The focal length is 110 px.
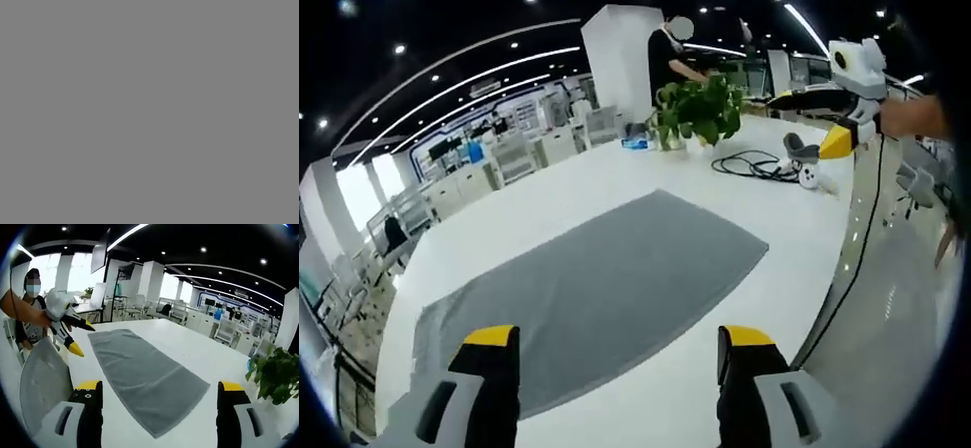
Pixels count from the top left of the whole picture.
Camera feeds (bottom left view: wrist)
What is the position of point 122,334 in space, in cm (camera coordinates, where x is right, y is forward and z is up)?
(-19.6, 76.0, 1.3)

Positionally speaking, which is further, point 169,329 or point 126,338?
point 169,329

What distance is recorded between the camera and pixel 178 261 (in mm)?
3699

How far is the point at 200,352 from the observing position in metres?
0.690

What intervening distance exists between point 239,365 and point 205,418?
57.8cm

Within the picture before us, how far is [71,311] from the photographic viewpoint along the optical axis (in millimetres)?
285

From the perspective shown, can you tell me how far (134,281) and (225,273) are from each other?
439.7cm

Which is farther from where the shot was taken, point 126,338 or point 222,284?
point 222,284

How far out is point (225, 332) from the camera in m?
2.143

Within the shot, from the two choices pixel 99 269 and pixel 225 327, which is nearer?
pixel 99 269

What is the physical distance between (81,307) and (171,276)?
6.007 m

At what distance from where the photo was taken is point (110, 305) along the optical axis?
7.609ft

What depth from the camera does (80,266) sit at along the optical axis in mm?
3065

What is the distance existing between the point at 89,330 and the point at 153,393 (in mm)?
318

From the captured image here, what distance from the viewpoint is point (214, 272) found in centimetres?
359.6

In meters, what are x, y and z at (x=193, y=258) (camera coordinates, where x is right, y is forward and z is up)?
(1.606, 2.985, 2.962)

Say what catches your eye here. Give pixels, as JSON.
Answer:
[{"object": "plant", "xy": [278, 374]}]

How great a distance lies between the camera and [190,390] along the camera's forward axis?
1.202 ft
